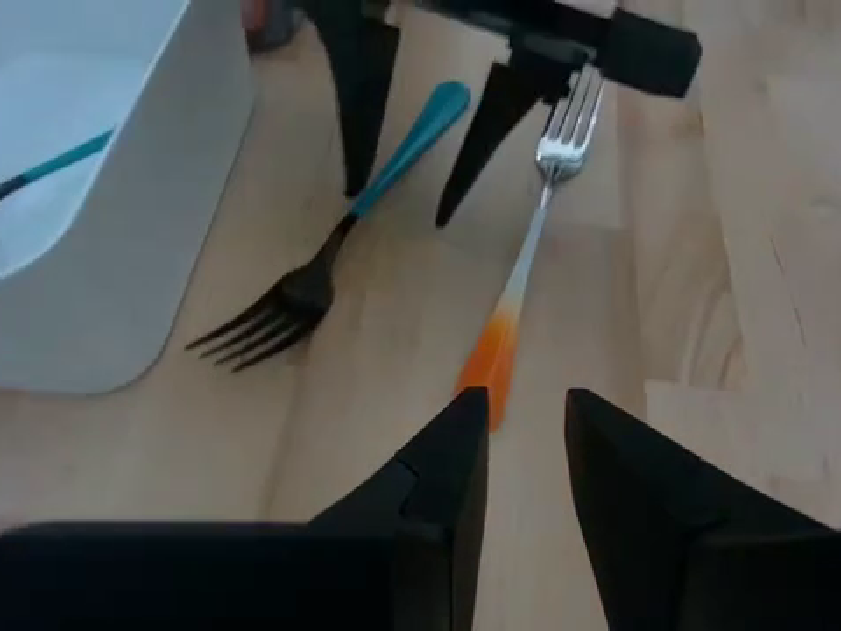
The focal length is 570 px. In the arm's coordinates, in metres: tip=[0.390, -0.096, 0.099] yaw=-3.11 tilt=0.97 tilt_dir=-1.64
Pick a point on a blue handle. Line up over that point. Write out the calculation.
Blue handle: pixel (449, 102)
Where the gripper would land: (474, 550)
Error right in the picture ≈ -0.017 m
Error up in the picture ≈ 0.222 m
Picture right, in the arm's axes = (cos(yaw), sin(yaw)) = (cos(-3.11), sin(-3.11)) = (-1.000, -0.032)
Picture up, in the arm's axes = (-sin(yaw), cos(yaw)) = (0.032, -1.000)
Move = error right × picture right + error up × picture up = -0.017 × (-1.000, -0.032) + 0.222 × (0.032, -1.000) = (0.024, -0.221) m
New position = tip + move = (0.390, -0.096) + (0.024, -0.221) = (0.414, -0.317) m
Length of the move = √(0.024² + (-0.221)²) = 0.222 m
Lined up to begin with (within 0.02 m)? 0.222 ≥ 0.02, so no
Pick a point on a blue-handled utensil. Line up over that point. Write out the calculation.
Blue-handled utensil: pixel (286, 314)
Where the gripper would land: (474, 550)
Error right in the picture ≈ -0.077 m
Error up in the picture ≈ 0.086 m
Picture right, in the arm's axes = (cos(yaw), sin(yaw)) = (cos(-3.11), sin(-3.11)) = (-1.000, -0.032)
Picture up, in the arm's axes = (-sin(yaw), cos(yaw)) = (0.032, -1.000)
Move = error right × picture right + error up × picture up = -0.077 × (-1.000, -0.032) + 0.086 × (0.032, -1.000) = (0.080, -0.084) m
New position = tip + move = (0.390, -0.096) + (0.080, -0.084) = (0.470, -0.180) m
Length of the move = √(0.080² + (-0.084)²) = 0.116 m
Lined up to begin with (within 0.02 m)? 0.116 ≥ 0.02, so no
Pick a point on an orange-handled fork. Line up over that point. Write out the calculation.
Orange-handled fork: pixel (570, 130)
Where the gripper would land: (474, 550)
Error right in the picture ≈ 0.048 m
Error up in the picture ≈ 0.211 m
Picture right, in the arm's axes = (cos(yaw), sin(yaw)) = (cos(-3.11), sin(-3.11)) = (-1.000, -0.032)
Picture up, in the arm's axes = (-sin(yaw), cos(yaw)) = (0.032, -1.000)
Move = error right × picture right + error up × picture up = 0.048 × (-1.000, -0.032) + 0.211 × (0.032, -1.000) = (-0.041, -0.213) m
New position = tip + move = (0.390, -0.096) + (-0.041, -0.213) = (0.349, -0.309) m
Length of the move = √((-0.041)² + (-0.213)²) = 0.217 m
Lined up to begin with (within 0.02 m)? 0.217 ≥ 0.02, so no
